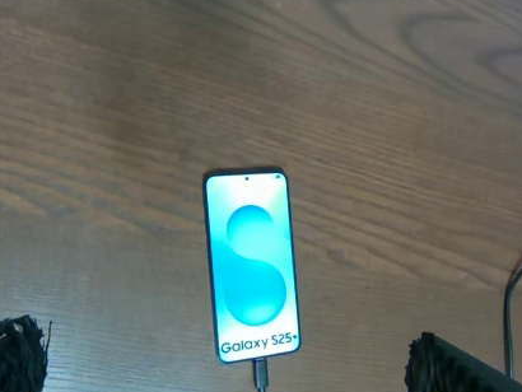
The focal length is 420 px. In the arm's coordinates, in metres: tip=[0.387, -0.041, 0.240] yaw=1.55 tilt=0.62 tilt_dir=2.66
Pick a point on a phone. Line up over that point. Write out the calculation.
Phone: at (246, 192)
Going straight down, the gripper lands at: (131, 280)
Error right in the picture: about 0.092 m
Error up in the picture: about 0.074 m
Picture right, in the arm's axes = (cos(yaw), sin(yaw)) = (cos(1.55), sin(1.55)) = (0.021, 1.000)
Picture up, in the arm's axes = (-sin(yaw), cos(yaw)) = (-1.000, 0.021)
Move = error right * picture right + error up * picture up = 0.092 * (0.021, 1.000) + 0.074 * (-1.000, 0.021) = (-0.072, 0.094) m
New position = tip + move = (0.387, -0.041) + (-0.072, 0.094) = (0.315, 0.053) m
Length of the move = sqrt((-0.072)^2 + 0.094^2) = 0.118 m
Lined up already (within 0.02 m)? 0.118 >= 0.02, so no
